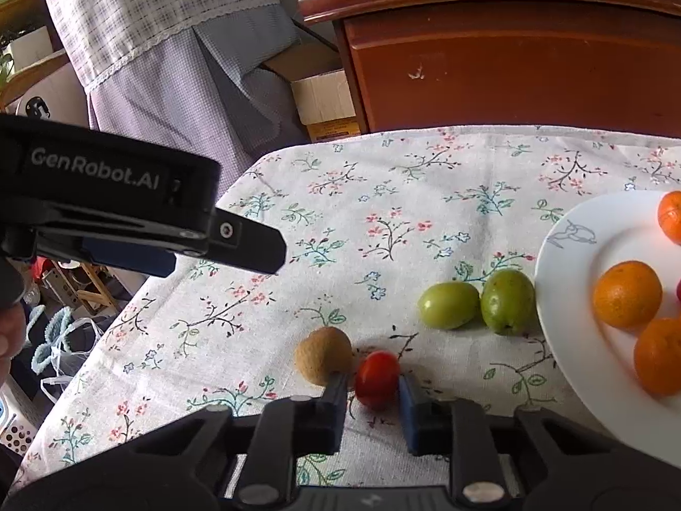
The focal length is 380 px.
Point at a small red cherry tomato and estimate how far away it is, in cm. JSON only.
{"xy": [377, 378], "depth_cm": 14.7}
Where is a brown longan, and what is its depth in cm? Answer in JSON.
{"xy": [323, 355], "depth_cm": 16.9}
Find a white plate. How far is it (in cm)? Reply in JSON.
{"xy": [571, 275], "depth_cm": 18.0}
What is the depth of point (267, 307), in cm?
23.3
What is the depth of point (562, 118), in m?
0.29
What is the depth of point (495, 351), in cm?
17.4
